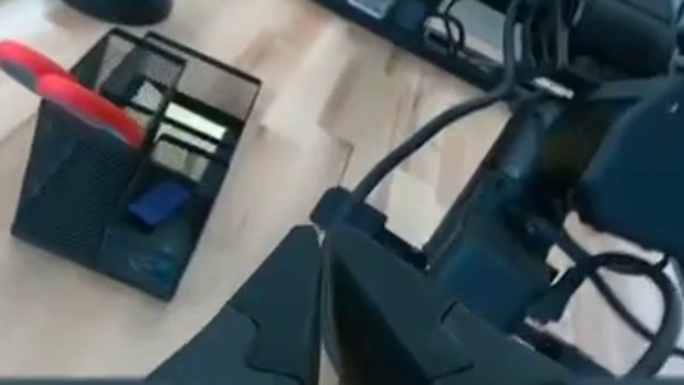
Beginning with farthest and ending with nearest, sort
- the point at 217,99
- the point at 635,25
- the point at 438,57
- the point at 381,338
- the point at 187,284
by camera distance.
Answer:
the point at 438,57 → the point at 217,99 → the point at 187,284 → the point at 635,25 → the point at 381,338

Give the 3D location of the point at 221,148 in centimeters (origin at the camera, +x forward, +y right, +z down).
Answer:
(42.0, -8.5, -3.1)

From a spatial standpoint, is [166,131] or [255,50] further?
[255,50]

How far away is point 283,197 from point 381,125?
6.73 inches

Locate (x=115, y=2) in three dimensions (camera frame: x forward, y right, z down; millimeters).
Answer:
(534, -210, -175)

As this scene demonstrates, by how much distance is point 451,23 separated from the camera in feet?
2.64

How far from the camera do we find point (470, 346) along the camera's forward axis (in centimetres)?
6.7

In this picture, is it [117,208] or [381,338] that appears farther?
[117,208]

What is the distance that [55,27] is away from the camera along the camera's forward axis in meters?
0.49

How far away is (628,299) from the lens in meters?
0.54

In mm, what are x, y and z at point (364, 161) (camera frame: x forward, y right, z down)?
(543, 18, -28)

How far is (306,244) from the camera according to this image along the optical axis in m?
0.10

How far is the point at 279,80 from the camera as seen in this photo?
0.57 meters

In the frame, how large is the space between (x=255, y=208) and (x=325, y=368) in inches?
5.20

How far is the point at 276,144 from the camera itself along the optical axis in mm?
504

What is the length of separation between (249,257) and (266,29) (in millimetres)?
316

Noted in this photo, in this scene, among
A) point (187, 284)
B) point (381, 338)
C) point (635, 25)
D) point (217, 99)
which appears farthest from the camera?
point (217, 99)

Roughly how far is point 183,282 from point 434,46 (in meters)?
0.49

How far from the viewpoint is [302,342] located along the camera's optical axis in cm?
6.6

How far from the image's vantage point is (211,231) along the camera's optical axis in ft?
1.32

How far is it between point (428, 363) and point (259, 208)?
382 millimetres

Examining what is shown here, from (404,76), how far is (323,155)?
20.7 centimetres

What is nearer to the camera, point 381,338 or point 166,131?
point 381,338
